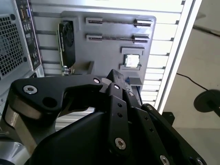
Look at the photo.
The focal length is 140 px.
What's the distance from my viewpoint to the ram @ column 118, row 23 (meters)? 0.308 m
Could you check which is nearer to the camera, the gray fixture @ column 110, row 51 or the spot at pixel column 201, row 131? the gray fixture @ column 110, row 51
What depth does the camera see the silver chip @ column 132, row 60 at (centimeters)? 34.8 cm
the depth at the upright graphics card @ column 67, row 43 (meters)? 0.274 m
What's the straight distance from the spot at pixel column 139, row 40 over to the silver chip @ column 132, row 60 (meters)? 0.051 m
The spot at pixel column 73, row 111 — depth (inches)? 3.9 in
